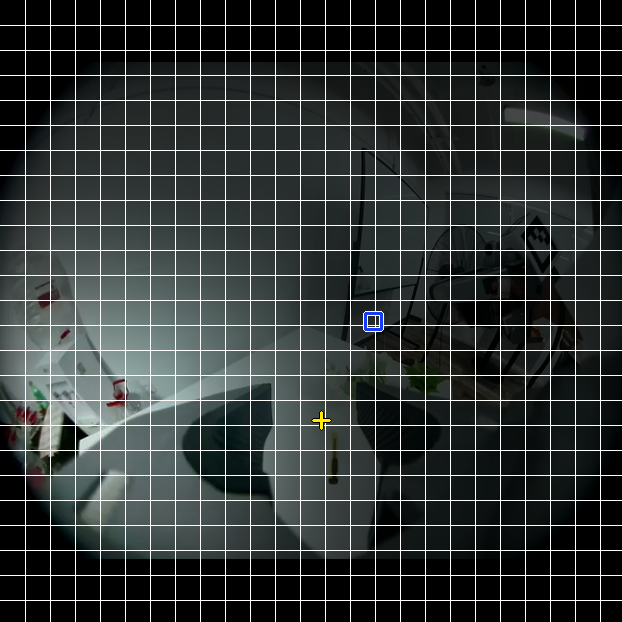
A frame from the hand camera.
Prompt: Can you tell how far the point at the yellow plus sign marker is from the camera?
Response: 270mm, roughly.

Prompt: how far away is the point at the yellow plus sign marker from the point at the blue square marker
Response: Somewhere around 1573mm.

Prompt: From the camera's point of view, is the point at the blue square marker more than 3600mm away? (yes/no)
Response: no

